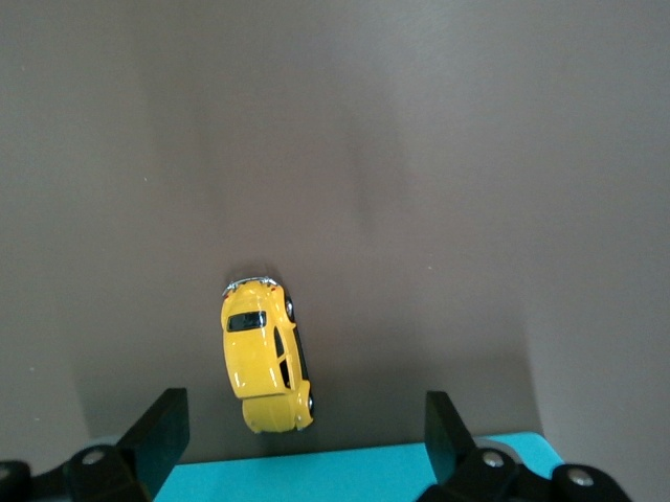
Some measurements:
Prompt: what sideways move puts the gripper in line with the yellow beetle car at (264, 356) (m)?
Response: 0.033 meters to the left

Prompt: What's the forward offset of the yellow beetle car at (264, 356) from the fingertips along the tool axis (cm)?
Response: 8.2 centimeters

